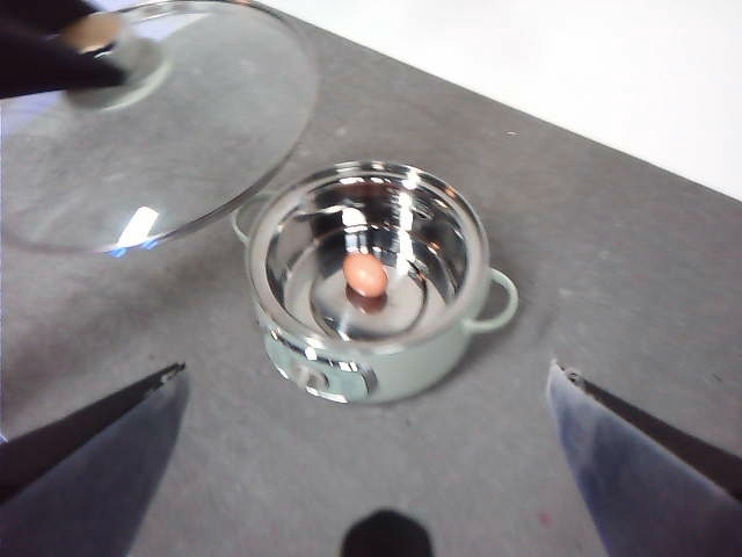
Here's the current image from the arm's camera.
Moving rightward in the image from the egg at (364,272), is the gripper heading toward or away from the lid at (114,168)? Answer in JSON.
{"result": "away from"}

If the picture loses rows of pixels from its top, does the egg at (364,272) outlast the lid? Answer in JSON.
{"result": "yes"}

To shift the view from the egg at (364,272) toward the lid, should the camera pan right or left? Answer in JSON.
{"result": "left"}

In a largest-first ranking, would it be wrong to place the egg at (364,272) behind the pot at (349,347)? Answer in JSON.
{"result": "no"}

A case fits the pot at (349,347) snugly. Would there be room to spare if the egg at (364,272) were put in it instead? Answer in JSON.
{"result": "yes"}

